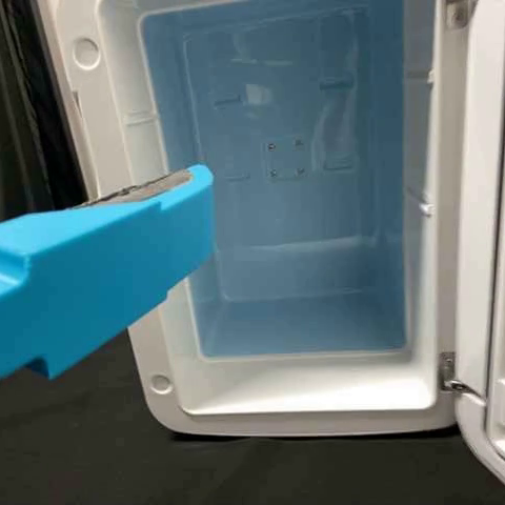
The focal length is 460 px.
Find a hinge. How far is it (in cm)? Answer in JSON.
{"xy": [449, 384], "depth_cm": 35.7}
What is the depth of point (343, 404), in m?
0.40
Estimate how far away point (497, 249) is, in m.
0.29
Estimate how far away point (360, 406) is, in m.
0.40
